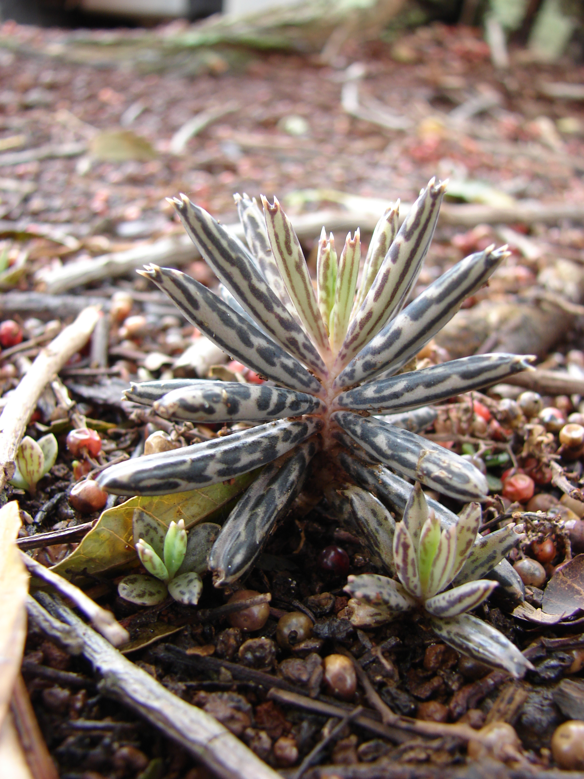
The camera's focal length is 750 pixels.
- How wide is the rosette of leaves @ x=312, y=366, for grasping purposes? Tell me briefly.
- I'd put it at 0.083m.
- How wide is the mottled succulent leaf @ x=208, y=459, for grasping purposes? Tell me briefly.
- I'd put it at 0.007m.
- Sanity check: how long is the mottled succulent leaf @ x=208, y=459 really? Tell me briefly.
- 0.040m.
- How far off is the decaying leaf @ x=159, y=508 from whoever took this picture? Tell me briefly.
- Roughly 0.142m from the viewpoint.
